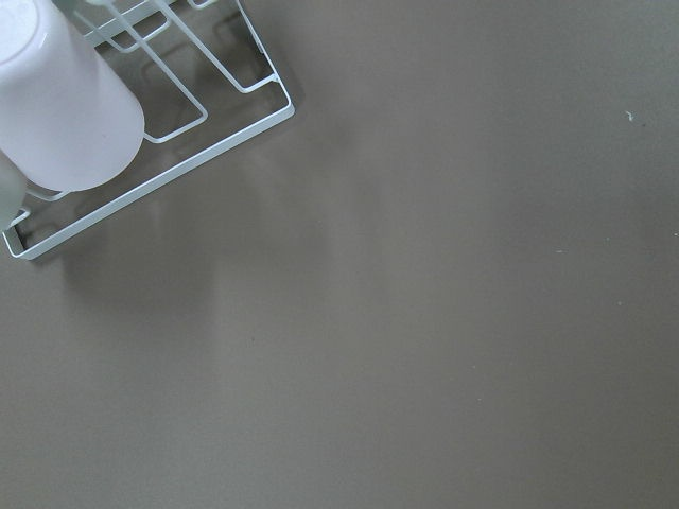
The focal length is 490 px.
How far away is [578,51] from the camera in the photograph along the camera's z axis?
34.4 centimetres

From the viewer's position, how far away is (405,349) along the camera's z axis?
329mm

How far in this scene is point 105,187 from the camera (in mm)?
364

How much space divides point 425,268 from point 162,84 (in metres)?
0.238

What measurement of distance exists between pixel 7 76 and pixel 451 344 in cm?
28.0

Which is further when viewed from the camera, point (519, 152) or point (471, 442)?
point (519, 152)

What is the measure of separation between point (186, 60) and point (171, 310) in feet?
0.610

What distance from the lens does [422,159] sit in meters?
0.345

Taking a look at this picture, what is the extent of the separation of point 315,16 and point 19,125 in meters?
0.224

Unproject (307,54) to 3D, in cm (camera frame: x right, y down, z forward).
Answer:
(-2.4, -14.9, 36.3)

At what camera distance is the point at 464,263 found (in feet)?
1.092

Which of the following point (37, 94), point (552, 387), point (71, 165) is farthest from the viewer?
point (552, 387)

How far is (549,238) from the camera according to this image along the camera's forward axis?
0.330m

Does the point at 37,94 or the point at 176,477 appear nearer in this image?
the point at 37,94

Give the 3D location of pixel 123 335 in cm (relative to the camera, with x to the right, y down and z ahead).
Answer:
(-15.3, 5.5, 34.9)

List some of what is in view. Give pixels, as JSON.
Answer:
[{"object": "wire cup rack", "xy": [159, 138]}]

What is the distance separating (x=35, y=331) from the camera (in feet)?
1.168

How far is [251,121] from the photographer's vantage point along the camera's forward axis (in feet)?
1.176
